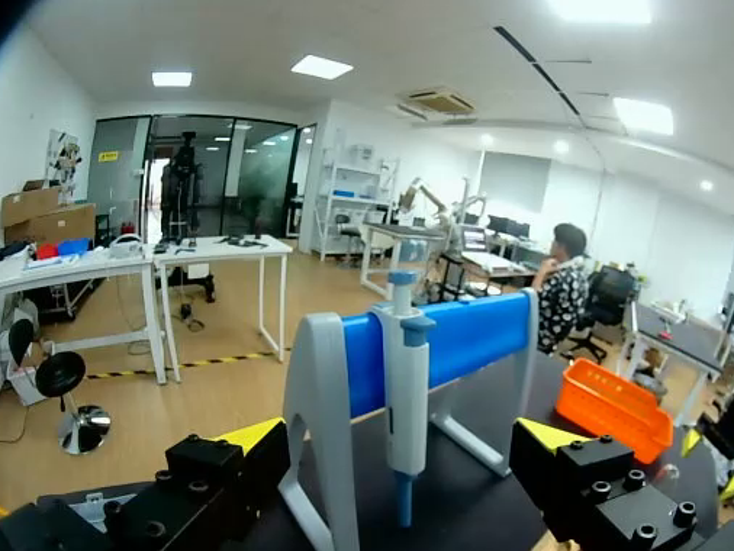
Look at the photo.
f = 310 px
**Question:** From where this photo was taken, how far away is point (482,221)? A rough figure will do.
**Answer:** roughly 327 cm

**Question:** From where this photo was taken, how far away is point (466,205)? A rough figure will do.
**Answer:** roughly 313 cm

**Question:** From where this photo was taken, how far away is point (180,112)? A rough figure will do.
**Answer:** roughly 403 cm

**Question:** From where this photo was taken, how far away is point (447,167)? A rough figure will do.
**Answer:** roughly 571 cm

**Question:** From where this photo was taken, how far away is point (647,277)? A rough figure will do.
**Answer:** roughly 328 cm

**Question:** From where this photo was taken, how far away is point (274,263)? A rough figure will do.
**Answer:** roughly 417 cm

